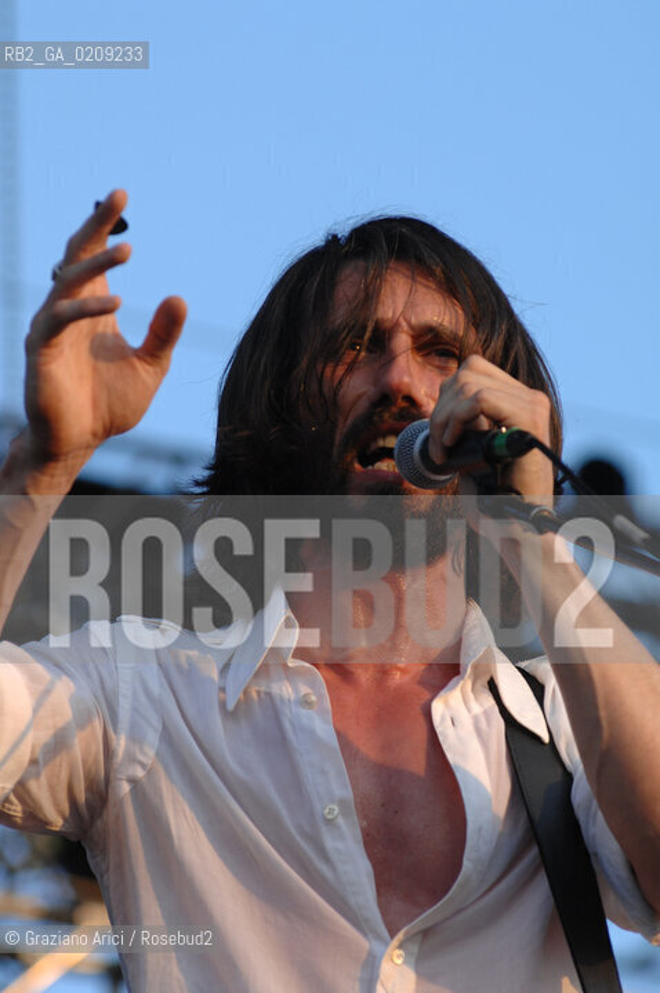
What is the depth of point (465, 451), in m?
5.034
